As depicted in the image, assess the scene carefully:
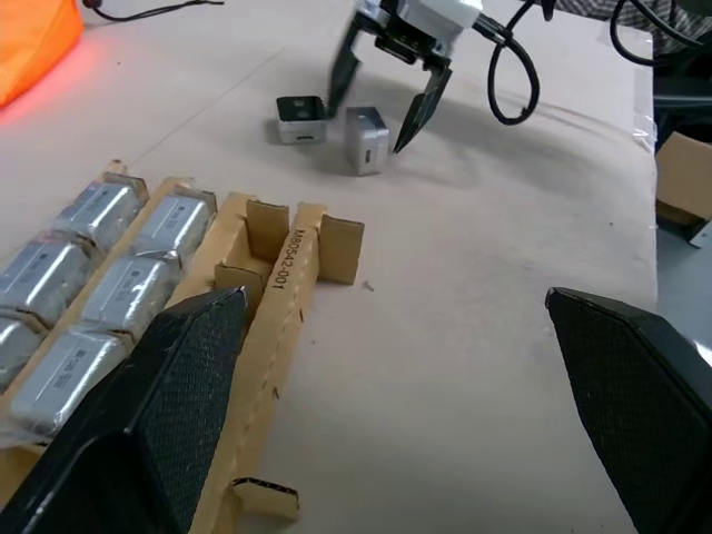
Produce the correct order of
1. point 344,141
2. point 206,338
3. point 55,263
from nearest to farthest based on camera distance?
point 206,338
point 55,263
point 344,141

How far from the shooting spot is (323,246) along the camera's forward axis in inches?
10.08

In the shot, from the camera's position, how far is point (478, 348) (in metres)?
0.25

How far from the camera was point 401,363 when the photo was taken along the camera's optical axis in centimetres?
23.8

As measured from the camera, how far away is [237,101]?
0.39 meters

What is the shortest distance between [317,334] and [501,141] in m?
0.25

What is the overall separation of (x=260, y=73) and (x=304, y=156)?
0.14 metres

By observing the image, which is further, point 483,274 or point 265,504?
point 483,274

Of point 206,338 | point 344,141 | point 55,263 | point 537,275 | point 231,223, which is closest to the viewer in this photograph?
point 206,338

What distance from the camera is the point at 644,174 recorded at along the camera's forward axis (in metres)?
0.38

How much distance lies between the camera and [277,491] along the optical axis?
0.15 m

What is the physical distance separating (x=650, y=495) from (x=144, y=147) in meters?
0.37

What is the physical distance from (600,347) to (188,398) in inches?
2.88

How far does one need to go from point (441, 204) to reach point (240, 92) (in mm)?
219

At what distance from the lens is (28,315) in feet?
0.62

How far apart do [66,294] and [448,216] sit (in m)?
0.24

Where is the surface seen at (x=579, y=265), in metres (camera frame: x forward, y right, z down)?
(0.299, 0.153, -0.003)

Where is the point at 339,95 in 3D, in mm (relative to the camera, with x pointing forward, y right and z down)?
(353, -13, -141)

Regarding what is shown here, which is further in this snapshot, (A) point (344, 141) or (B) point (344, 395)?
(A) point (344, 141)

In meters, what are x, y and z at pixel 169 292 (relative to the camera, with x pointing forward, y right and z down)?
(0.210, -0.089, 0.011)

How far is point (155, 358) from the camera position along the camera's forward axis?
0.217ft

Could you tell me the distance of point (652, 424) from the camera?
6.6 centimetres

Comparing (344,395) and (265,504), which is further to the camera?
(344,395)
